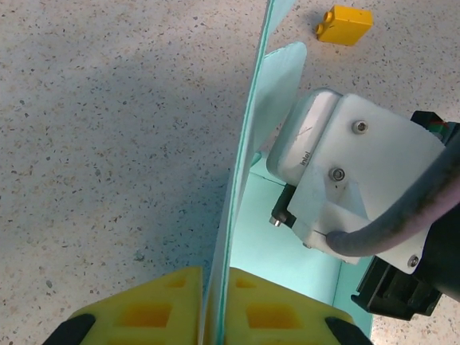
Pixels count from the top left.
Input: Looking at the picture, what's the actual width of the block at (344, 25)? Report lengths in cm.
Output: 4.4 cm.
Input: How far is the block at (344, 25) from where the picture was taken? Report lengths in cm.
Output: 28.5 cm.
